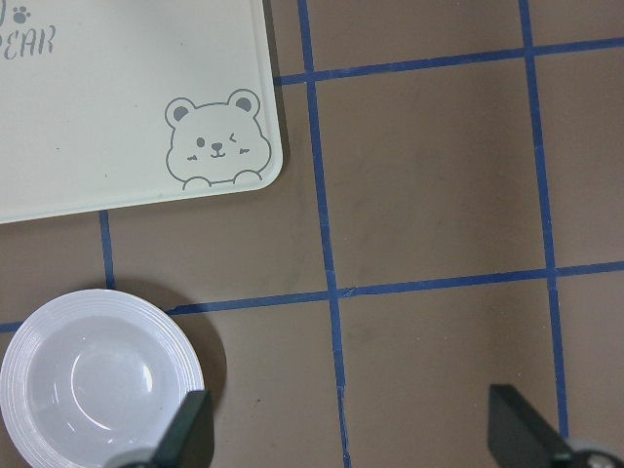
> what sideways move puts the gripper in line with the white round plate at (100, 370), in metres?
0.250 m left.
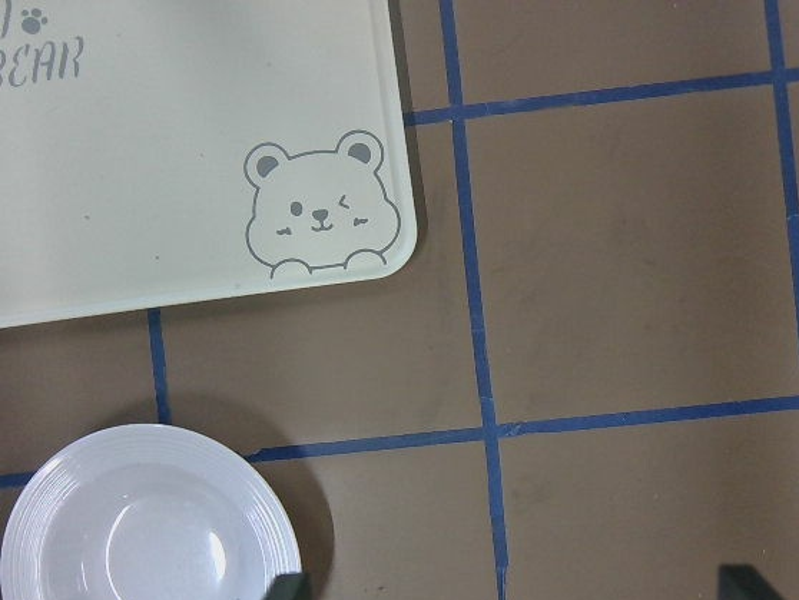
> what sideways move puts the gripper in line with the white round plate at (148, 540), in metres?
0.250 m left.
